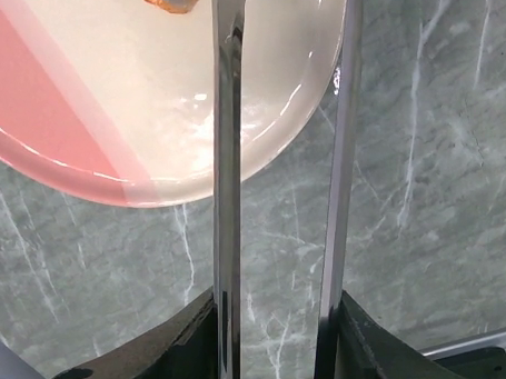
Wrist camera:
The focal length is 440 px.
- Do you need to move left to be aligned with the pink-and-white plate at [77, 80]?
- yes
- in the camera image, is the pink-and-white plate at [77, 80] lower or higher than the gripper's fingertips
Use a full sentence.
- In the camera image, the pink-and-white plate at [77, 80] appears higher than the gripper's fingertips.
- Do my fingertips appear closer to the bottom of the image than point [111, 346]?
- No.
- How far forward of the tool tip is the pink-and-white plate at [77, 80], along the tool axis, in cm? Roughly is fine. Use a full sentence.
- The approach-axis offset between the TCP and the pink-and-white plate at [77, 80] is 11 centimetres.
